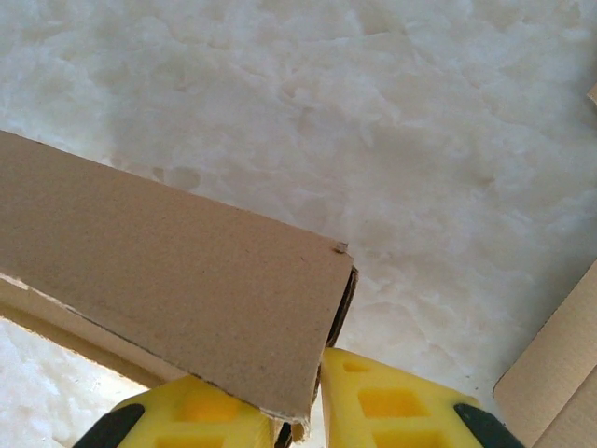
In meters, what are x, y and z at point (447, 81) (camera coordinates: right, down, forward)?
(0.108, -0.106, 0.265)

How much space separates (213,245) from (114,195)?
0.035 m

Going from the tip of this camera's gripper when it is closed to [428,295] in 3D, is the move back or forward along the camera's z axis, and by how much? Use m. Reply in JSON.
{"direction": "forward", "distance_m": 0.144}

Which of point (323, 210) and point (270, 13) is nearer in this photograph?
point (323, 210)

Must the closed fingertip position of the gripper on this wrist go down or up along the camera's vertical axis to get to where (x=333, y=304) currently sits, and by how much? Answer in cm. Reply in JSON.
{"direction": "up", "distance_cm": 1.8}

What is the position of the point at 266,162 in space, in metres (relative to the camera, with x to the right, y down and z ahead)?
(-0.024, -0.047, 0.268)

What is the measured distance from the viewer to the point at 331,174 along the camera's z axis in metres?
0.261

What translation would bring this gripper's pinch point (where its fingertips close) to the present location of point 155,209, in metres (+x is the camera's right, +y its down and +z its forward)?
(-0.039, -0.040, 0.006)

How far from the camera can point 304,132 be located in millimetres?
269

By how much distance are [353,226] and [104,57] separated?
9.76 inches

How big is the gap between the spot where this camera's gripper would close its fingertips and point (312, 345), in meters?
0.024

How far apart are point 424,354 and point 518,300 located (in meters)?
0.069

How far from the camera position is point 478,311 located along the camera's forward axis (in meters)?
0.232

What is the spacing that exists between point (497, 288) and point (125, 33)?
0.347 m

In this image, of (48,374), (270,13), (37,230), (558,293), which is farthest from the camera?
(270,13)

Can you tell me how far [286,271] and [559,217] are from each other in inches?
9.08

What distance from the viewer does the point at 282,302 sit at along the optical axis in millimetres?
80

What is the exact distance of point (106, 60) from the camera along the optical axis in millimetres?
301

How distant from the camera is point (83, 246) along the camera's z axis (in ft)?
0.288

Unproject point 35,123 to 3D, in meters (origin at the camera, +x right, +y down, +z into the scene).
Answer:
(-0.215, -0.085, 0.296)

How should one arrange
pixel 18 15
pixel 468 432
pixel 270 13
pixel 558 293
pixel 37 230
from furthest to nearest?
pixel 18 15, pixel 270 13, pixel 558 293, pixel 37 230, pixel 468 432

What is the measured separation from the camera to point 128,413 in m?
0.062

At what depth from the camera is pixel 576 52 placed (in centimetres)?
25.9

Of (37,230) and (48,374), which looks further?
(48,374)

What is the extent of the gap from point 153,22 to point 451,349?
338 mm

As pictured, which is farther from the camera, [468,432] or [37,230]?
[37,230]

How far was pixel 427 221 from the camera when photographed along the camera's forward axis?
0.810 feet
